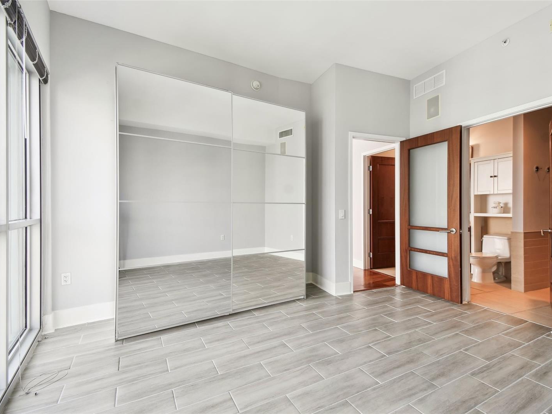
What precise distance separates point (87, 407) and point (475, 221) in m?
6.26

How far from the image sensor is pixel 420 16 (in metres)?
2.85

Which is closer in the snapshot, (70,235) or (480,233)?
(70,235)

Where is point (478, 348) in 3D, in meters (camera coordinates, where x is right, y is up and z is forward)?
(1.78, -1.25, 2.30)

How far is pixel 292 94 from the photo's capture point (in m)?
4.36

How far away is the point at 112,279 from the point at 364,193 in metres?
4.42

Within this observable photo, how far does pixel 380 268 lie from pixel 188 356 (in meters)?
4.23

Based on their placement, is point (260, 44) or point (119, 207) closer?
point (119, 207)

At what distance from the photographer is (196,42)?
11.2 feet

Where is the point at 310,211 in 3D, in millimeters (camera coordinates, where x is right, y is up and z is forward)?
(576, -81, 4460)

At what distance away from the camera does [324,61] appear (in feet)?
12.5

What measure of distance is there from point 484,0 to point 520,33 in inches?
28.1

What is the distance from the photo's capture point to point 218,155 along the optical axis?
3.14 m

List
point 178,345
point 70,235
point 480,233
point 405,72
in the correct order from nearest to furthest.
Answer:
point 178,345 → point 70,235 → point 405,72 → point 480,233

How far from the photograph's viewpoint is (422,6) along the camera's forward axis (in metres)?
2.69

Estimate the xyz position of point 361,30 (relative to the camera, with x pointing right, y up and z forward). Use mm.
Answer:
(1005, 2066, 3122)

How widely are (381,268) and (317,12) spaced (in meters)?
4.58

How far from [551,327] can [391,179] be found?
3418 millimetres

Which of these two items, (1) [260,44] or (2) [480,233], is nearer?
(1) [260,44]

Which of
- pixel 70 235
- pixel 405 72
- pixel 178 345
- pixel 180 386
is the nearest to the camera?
pixel 180 386

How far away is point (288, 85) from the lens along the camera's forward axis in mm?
4323

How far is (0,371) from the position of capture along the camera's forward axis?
5.73 ft

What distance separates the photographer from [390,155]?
18.5 feet
